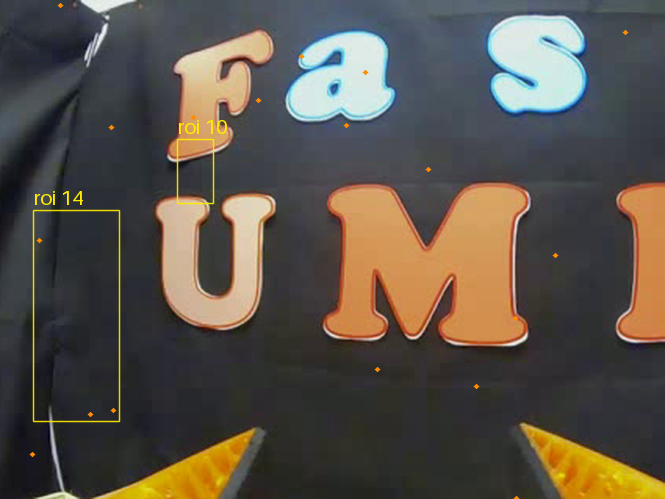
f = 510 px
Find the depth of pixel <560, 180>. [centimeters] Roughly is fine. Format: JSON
{"answer_cm": 82}
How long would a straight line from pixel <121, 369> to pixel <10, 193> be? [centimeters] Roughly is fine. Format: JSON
{"answer_cm": 52}
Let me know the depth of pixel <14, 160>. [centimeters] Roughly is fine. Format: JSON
{"answer_cm": 103}
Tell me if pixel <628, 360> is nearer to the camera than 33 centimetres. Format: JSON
{"answer": false}
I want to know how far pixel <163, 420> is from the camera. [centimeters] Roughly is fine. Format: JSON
{"answer_cm": 102}
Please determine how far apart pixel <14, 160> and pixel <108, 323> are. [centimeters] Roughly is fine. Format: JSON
{"answer_cm": 49}
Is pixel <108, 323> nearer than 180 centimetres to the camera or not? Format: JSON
{"answer": true}
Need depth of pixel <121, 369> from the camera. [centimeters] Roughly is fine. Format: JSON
{"answer_cm": 106}
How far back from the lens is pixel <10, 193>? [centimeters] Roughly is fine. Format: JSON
{"answer_cm": 101}
